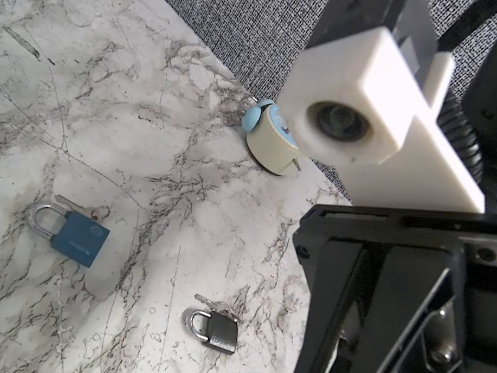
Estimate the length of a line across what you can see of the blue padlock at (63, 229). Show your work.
True size ≈ 3.4 cm
Edge pixels: (53, 248), (75, 211)
Apparent size = √((75 - 53)² + (248 - 211)²) = 43 px
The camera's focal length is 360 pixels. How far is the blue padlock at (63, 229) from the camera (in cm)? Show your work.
Depth = focal length × true size / apparent size = 360 × 3.4 / 43 = 28.5 cm
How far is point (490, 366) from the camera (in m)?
0.14
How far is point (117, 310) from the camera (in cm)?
30.4
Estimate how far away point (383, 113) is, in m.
0.10
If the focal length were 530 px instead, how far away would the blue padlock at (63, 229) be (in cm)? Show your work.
Depth = focal length × true size / apparent size = 530 × 3.4 / 43 = 41.9 cm
